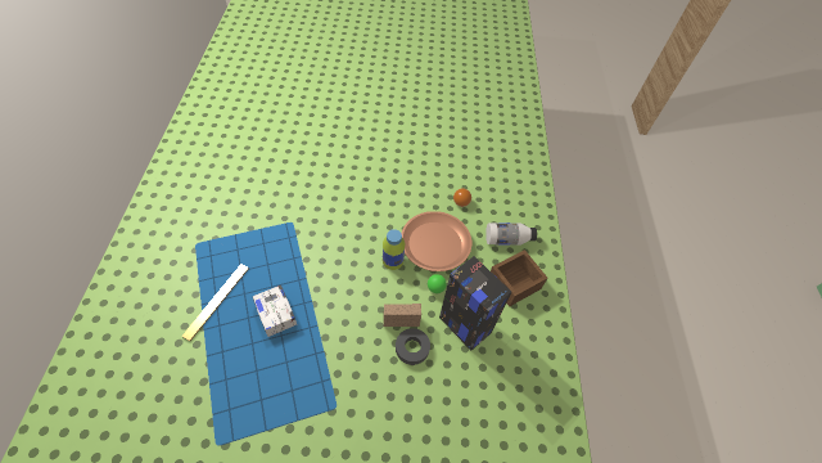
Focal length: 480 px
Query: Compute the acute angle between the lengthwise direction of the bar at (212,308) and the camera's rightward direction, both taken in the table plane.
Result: 64°.
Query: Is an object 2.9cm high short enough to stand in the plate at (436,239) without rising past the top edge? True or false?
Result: False.
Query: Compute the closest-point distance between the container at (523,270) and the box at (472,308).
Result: 7.1cm.
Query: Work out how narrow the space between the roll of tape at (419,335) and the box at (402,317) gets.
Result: 1.1cm.
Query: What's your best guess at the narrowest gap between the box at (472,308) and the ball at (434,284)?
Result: 3.3cm.
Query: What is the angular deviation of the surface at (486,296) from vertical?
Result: 89°.
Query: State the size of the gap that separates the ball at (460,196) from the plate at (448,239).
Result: 3.8cm.
